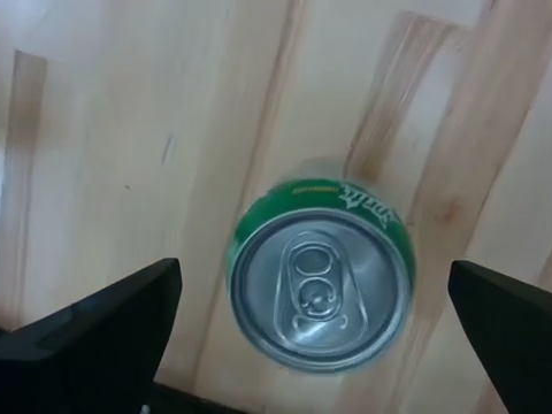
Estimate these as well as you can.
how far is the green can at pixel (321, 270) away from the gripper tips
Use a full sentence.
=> Distance from the claw tips to the green can at pixel (321, 270) is estimated at 2 millimeters.
